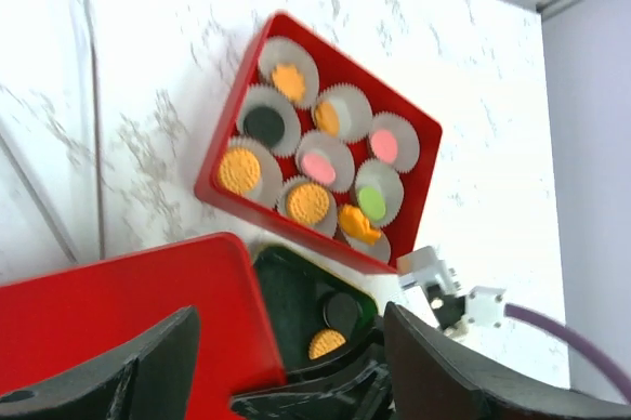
If crop_x is updated from the lid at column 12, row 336's center x to the orange cookie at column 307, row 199's center x, does the crop move toward the right or left? right
If this photo were flipped vertically, which side of the orange cookie would the lid appear on, left or right? left
If the photo is trimmed a little at a time from the top, which of the orange cookie or the lid gets cut off first? the orange cookie
Towing the orange cookie and the lid away from the lens together, is the orange cookie the trailing one? no
A laser rangefinder at the camera fires one pulse that strikes both the lid and the orange cookie. Does the reflection off the lid come back later? no
If you rotated this photo by 180 degrees, would the lid be the lower of the two, compared with the orange cookie? no
